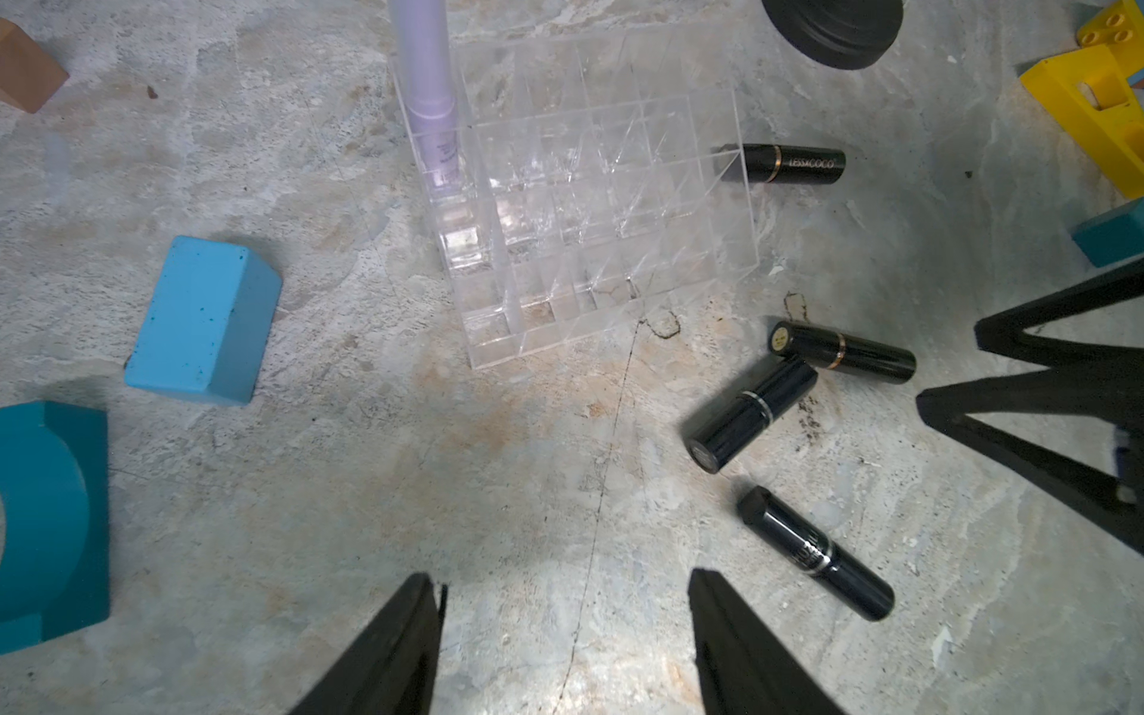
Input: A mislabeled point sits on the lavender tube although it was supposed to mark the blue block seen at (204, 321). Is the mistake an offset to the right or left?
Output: Right.
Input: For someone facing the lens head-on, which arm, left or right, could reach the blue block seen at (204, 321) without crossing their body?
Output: Right.
